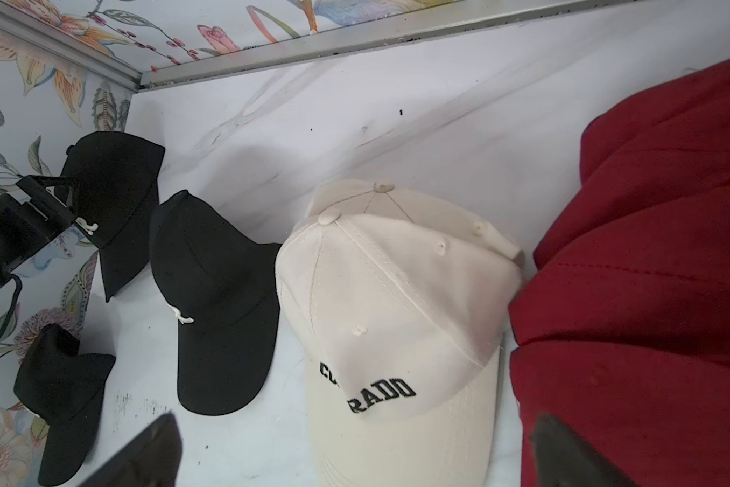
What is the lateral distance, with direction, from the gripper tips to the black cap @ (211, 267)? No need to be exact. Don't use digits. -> Thirteen centimetres left.
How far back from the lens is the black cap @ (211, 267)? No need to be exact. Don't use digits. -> Thirty-three centimetres.
